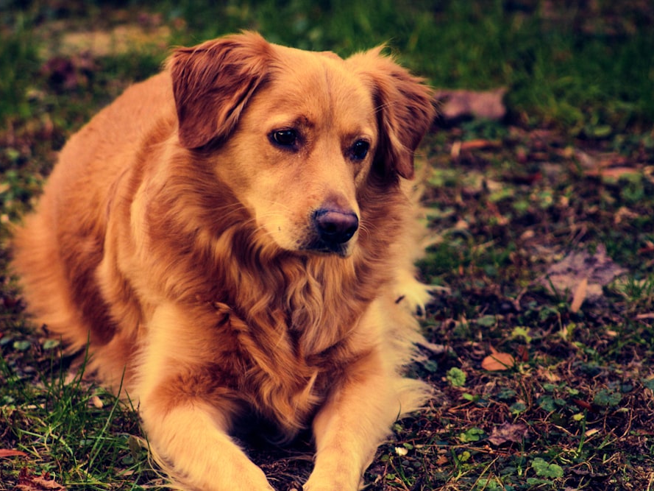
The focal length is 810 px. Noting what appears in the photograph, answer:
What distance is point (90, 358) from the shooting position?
12.0 ft

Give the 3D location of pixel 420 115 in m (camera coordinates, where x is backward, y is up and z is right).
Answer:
(-3.50, 0.56, 0.40)

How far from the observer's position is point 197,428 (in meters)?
2.86

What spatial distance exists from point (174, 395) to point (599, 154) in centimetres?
349

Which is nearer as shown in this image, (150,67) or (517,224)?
(517,224)

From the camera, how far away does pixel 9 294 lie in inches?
162

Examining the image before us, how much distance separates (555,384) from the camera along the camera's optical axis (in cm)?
333

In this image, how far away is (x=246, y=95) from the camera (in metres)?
3.05

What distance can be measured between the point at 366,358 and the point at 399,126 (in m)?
0.98

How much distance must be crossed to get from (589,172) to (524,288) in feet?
4.47

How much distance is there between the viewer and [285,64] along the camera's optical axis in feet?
10.2

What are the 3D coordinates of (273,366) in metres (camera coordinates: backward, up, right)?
(-3.08, -0.46, -0.21)

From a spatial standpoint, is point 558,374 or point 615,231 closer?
point 558,374

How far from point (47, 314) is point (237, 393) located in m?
1.34

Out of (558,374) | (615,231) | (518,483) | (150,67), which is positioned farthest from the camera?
(150,67)

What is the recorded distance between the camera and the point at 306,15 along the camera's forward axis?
6.69 m

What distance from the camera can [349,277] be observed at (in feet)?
10.7

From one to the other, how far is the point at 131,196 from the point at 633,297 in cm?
238

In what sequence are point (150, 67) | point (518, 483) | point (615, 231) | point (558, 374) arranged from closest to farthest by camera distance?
point (518, 483) → point (558, 374) → point (615, 231) → point (150, 67)

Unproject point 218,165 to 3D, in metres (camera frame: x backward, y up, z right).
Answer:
(-3.08, 0.30, -0.42)

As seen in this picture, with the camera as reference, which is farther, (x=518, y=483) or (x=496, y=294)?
(x=496, y=294)

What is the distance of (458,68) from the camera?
5.92m

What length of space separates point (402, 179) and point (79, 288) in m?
1.59
